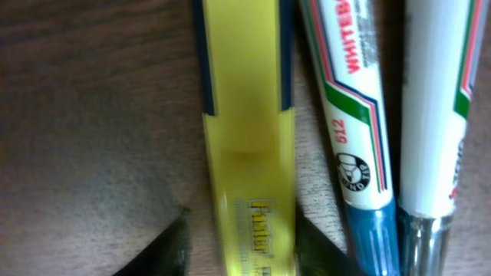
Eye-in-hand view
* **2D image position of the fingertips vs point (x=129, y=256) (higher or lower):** higher
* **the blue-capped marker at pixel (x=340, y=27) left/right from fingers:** right: 2.3cm
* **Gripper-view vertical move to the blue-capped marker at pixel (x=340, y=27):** up
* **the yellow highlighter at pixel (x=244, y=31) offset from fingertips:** right: 0.1cm; up: 6.9cm; back: 1.0cm
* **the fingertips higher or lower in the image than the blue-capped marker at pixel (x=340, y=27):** lower
